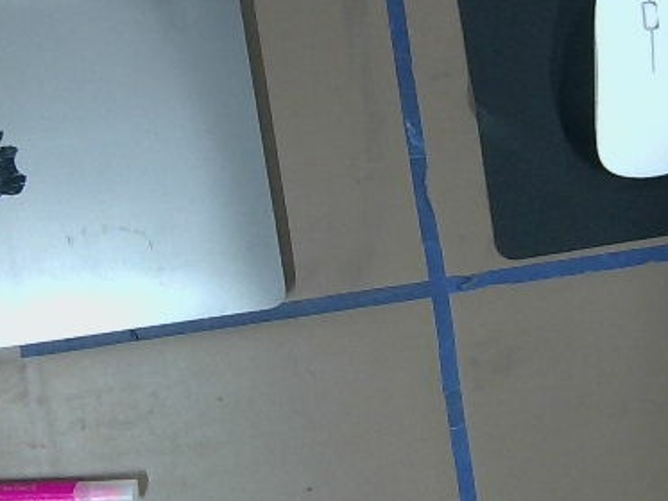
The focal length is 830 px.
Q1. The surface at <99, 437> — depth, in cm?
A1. 50.2

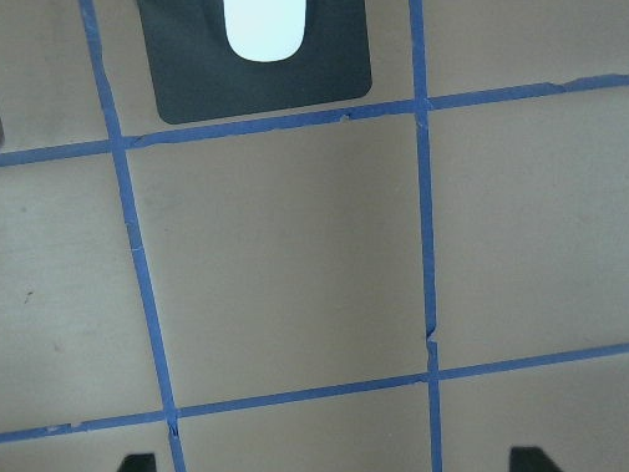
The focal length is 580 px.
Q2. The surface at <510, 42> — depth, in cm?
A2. 45.5

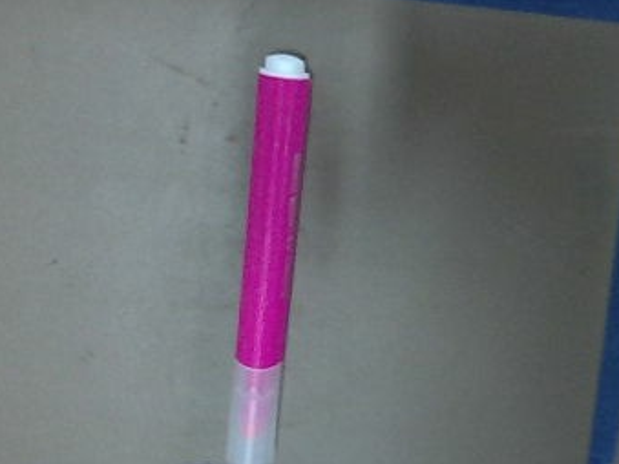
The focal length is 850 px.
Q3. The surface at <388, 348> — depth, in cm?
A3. 28.5

